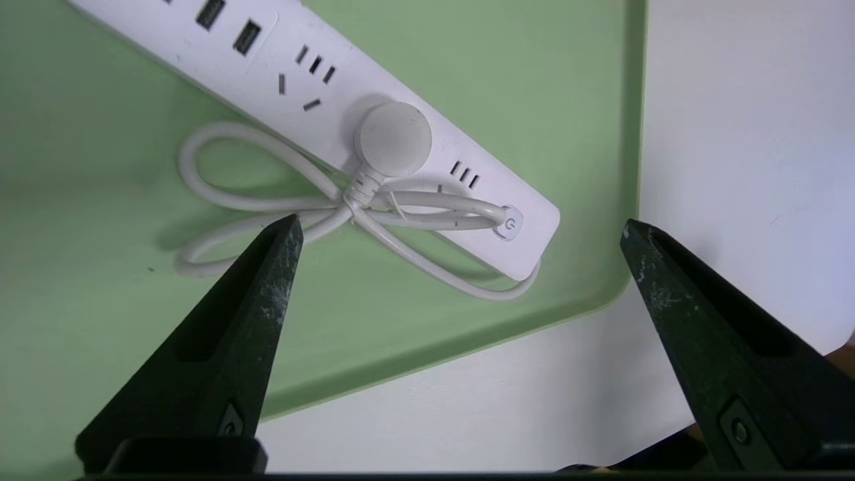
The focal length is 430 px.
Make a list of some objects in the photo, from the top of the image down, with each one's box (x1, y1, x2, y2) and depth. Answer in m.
green tray: [0, 0, 645, 478]; 0.180 m
white power strip: [69, 0, 560, 281]; 0.169 m

